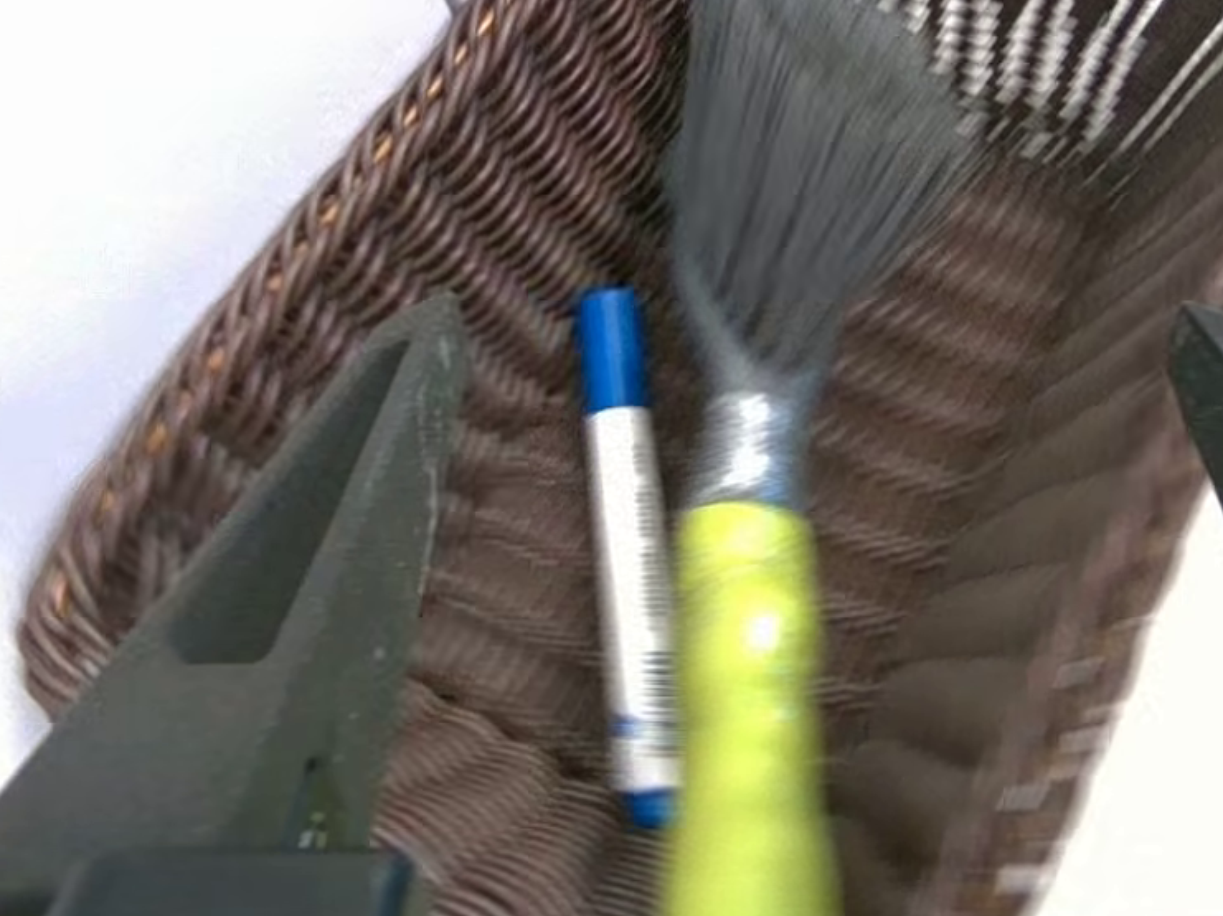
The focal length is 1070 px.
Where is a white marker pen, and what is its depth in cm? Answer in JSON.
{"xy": [632, 548], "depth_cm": 28.3}
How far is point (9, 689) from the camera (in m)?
0.226
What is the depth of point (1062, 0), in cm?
29.6
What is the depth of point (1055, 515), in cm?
22.9
